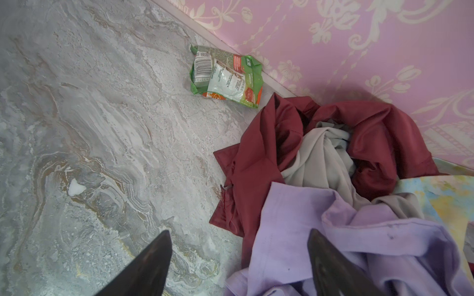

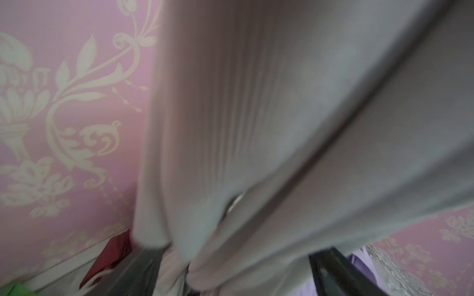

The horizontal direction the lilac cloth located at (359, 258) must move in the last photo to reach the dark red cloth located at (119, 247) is left.
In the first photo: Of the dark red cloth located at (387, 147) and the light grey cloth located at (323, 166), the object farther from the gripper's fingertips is the dark red cloth.
